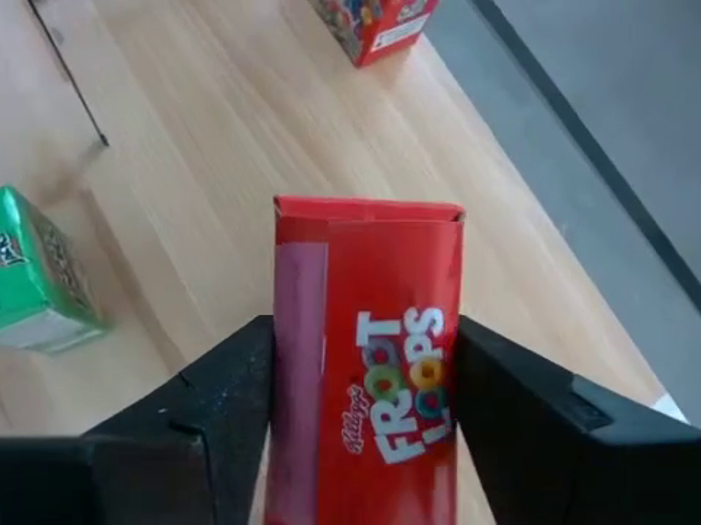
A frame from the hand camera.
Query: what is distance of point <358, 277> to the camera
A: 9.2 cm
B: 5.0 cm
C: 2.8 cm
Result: A
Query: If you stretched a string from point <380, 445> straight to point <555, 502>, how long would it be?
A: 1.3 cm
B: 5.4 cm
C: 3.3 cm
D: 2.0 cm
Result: C
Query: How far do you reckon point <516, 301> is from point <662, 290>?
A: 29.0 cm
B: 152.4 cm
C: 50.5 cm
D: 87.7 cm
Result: B
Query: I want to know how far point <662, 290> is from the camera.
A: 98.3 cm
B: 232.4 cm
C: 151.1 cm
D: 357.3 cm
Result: C
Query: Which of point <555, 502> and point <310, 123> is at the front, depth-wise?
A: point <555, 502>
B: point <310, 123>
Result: A
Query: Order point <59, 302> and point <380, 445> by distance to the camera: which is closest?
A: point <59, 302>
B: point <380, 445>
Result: B
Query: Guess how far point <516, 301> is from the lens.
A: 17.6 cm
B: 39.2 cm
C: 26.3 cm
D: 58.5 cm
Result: C
